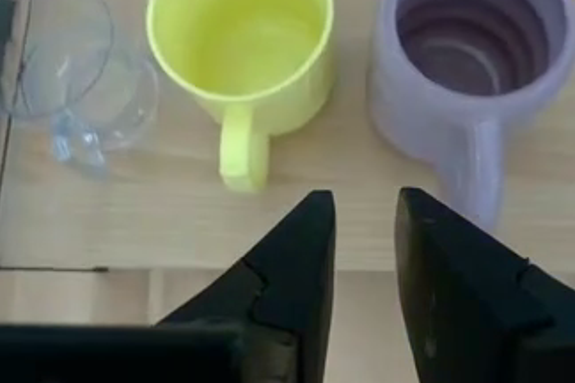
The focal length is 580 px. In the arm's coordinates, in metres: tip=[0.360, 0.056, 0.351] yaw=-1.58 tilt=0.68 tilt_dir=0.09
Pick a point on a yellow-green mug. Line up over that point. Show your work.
Yellow-green mug: at (240, 9)
Where the gripper would land: (365, 287)
Error right in the image ≈ -0.065 m
Error up in the image ≈ 0.143 m
Image right, in the arm's axes = (cos(yaw), sin(yaw)) = (cos(-1.58), sin(-1.58)) = (-0.009, -1.000)
Image up, in the arm's axes = (-sin(yaw), cos(yaw)) = (1.000, -0.009)
Move = error right * image right + error up * image up = -0.065 * (-0.009, -1.000) + 0.143 * (1.000, -0.009) = (0.144, 0.064) m
Goal = tip + move = (0.360, 0.056) + (0.144, 0.064) = (0.504, 0.120) m
Distance to move = sqrt(0.144^2 + 0.064^2) = 0.158 m
Lined up already (within 0.02 m)? 0.158 >= 0.02, so no
